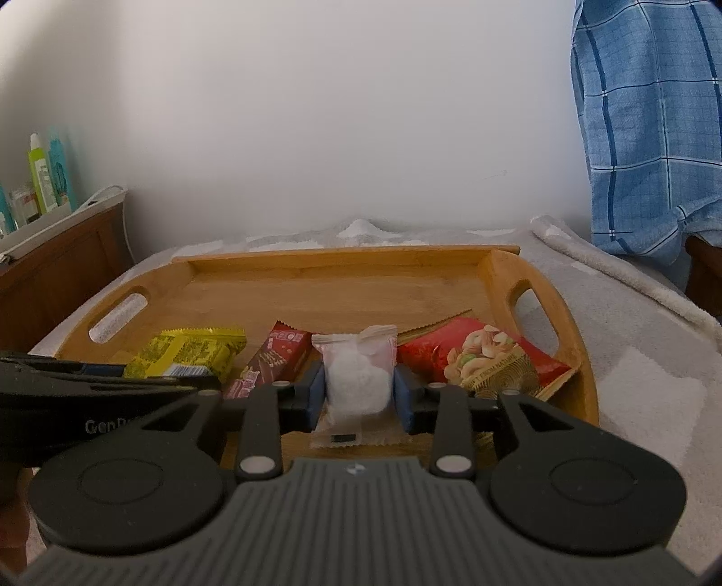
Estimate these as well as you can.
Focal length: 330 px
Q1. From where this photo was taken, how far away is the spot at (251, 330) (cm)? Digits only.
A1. 24.7

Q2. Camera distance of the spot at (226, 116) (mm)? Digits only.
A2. 470

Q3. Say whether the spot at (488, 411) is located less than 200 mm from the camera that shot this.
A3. Yep.

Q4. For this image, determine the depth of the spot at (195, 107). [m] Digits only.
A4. 0.466

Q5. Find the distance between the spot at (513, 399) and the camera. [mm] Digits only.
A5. 81

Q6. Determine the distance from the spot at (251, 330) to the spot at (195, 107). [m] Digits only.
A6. 0.449

